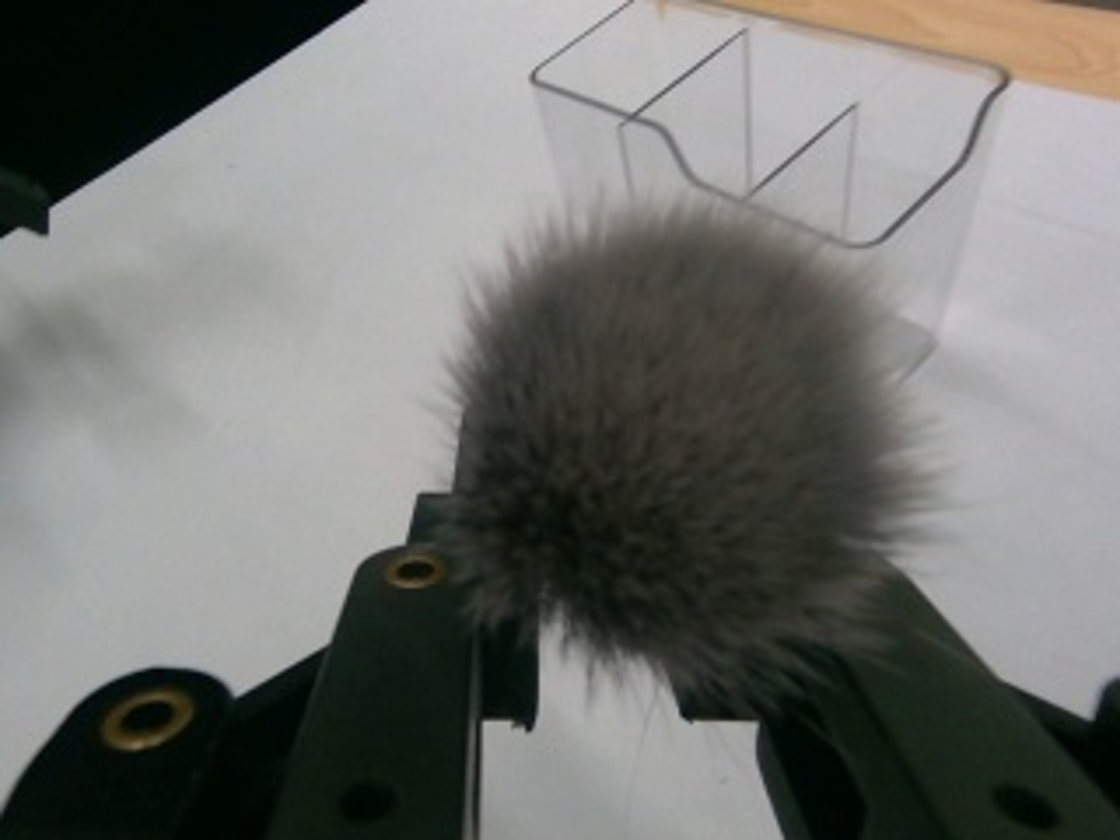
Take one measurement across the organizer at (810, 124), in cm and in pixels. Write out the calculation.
Real span: about 13.4 cm
Edges: (541, 109), (967, 223)
Span in pixels = sqrt((967 - 541)^2 + (223 - 109)^2) = 441 px
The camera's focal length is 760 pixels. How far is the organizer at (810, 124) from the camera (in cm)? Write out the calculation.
Distance from the camera = focal length * real span / span in pixels = 760 * 13.4 / 441 = 23.1 cm
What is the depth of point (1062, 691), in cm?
19.7
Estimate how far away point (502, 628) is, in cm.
7.1
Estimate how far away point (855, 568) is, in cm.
6.5
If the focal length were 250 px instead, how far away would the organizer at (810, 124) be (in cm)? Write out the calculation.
Distance from the camera = focal length * real span / span in pixels = 250 * 13.4 / 441 = 7.6 cm
